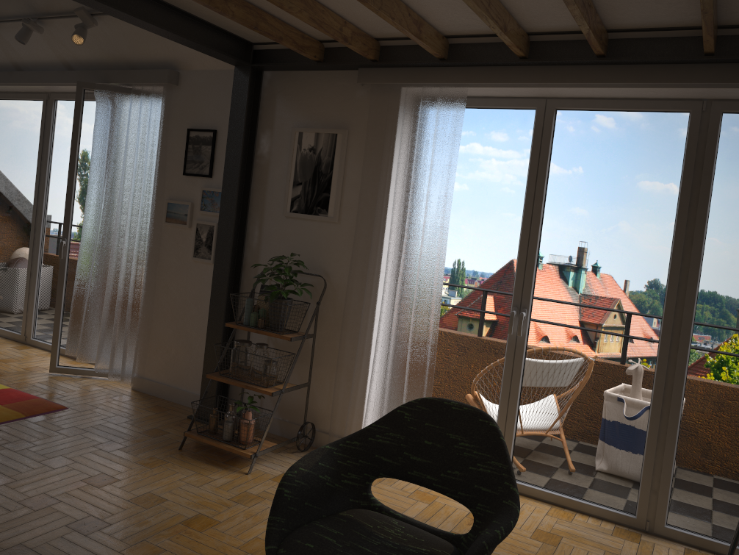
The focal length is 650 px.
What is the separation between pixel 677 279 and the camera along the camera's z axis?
132 inches

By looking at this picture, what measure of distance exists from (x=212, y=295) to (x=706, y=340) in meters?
2.92

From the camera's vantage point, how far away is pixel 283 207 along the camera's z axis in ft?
13.8

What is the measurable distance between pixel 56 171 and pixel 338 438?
142 inches

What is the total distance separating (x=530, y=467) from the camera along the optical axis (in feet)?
12.3

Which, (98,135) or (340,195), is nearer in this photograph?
(340,195)

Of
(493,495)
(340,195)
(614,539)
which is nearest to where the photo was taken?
(493,495)

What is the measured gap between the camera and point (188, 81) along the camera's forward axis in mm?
4612

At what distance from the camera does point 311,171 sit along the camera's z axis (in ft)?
13.5

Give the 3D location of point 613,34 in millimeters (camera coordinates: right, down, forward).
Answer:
(1189, -1183, 3128)

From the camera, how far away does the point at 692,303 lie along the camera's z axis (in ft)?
10.9

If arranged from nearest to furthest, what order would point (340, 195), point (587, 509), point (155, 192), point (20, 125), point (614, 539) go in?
point (614, 539)
point (587, 509)
point (340, 195)
point (155, 192)
point (20, 125)

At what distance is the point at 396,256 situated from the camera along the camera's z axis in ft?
12.5

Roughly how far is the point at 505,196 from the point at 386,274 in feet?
2.72

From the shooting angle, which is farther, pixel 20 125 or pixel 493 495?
pixel 20 125

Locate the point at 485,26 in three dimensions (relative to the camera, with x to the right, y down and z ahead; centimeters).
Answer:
(59, -128, 327)

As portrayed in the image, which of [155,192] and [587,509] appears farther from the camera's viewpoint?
[155,192]

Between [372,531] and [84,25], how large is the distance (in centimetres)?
409

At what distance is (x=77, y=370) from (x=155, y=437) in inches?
56.8

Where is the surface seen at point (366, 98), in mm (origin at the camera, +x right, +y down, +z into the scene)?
(-20, -1095, 3932)

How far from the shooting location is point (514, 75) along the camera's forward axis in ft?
11.2

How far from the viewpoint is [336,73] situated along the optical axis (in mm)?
4027

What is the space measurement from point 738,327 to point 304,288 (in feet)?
7.65
